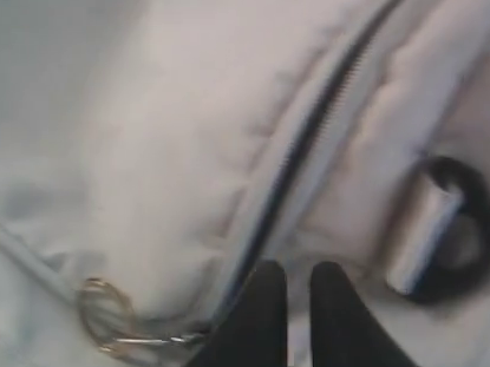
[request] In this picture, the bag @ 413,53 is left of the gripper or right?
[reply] The answer is right.
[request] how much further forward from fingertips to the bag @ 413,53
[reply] About 76 mm.
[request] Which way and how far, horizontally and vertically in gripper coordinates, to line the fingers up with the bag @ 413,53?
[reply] It's 36 mm to the right and 40 mm up in the gripper's frame.
